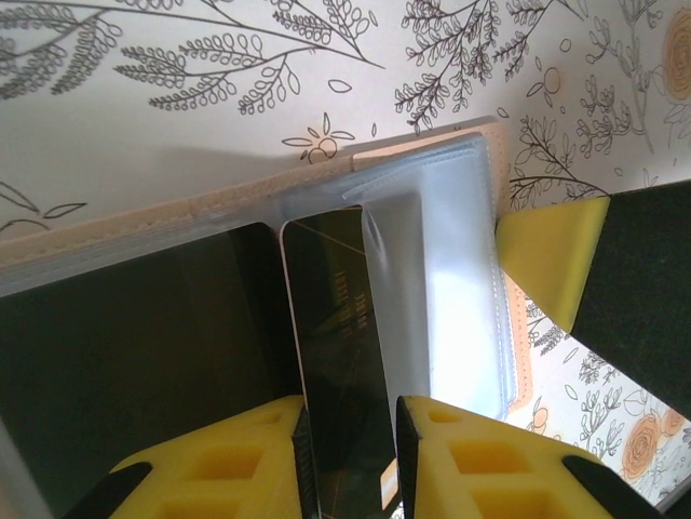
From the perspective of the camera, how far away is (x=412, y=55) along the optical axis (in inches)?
4.54

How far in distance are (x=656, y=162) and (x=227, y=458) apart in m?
0.219

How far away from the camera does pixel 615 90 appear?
0.168m

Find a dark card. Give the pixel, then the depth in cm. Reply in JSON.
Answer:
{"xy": [340, 346], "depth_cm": 9.2}

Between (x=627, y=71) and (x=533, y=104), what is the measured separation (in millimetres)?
61

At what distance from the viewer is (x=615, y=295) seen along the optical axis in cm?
10.0

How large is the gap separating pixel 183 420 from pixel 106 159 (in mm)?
57

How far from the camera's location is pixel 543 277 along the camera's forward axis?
114 mm

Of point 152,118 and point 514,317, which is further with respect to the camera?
point 514,317

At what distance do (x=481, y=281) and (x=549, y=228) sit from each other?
31 millimetres

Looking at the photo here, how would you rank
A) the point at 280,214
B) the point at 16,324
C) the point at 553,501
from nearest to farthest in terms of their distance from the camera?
the point at 553,501 → the point at 16,324 → the point at 280,214

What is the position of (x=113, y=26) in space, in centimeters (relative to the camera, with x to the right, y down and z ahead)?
(-4.5, -4.5, 8.0)

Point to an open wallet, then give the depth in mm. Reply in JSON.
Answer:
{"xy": [443, 292], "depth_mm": 130}

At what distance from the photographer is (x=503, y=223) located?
134mm

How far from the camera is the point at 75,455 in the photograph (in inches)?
3.29

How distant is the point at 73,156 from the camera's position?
0.261 feet

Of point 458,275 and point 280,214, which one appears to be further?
point 458,275

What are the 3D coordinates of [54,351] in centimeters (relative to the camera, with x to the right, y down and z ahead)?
(-5.7, 1.8, 8.0)

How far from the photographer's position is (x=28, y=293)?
3.07 inches
